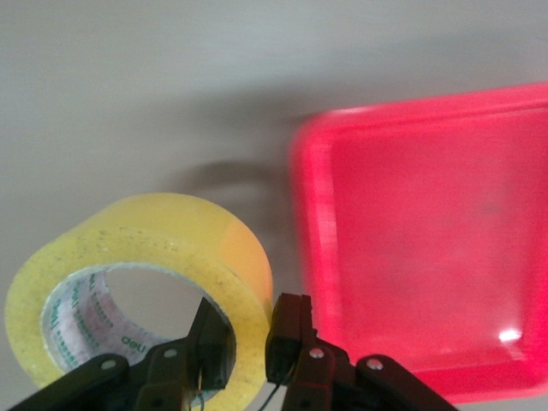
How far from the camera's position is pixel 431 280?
0.33 m

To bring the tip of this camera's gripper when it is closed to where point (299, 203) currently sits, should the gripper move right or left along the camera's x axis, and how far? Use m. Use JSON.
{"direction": "right", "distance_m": 0.031}

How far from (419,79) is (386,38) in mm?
42

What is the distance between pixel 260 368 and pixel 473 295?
297 mm

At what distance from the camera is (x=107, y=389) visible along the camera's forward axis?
3.91 inches

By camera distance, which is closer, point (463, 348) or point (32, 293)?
point (32, 293)

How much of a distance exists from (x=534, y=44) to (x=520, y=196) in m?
0.13

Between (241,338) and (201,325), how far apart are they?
1.7 cm

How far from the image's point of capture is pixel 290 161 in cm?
28.3

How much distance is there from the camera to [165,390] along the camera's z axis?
0.306 feet

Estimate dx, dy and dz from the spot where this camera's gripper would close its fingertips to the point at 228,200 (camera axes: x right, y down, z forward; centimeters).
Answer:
(-3.2, -6.5, 13.3)

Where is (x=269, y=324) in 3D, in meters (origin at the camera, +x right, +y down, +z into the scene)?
(-0.003, 0.046, 0.128)

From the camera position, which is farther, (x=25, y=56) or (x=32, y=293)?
(x=25, y=56)

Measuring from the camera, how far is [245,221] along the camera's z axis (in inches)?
11.96

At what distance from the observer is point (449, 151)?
281mm

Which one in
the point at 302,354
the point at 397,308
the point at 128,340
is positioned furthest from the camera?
the point at 397,308

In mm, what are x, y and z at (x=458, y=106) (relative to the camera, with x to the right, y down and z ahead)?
(146, -80, 263)

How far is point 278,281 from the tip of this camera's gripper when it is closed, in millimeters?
166

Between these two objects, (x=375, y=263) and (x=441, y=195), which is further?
(x=375, y=263)

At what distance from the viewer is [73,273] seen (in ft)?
0.39

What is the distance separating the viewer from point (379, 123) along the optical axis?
0.867ft

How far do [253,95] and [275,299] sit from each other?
0.20 metres

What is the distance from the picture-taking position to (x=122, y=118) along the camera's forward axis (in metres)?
0.27

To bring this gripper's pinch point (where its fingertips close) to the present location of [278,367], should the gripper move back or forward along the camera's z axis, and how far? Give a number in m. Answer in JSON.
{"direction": "back", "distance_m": 0.051}

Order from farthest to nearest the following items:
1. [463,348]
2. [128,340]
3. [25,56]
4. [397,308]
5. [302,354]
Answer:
1. [463,348]
2. [397,308]
3. [25,56]
4. [128,340]
5. [302,354]

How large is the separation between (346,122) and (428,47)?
0.08 m

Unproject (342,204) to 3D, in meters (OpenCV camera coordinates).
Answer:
(0.059, -0.002, 0.297)
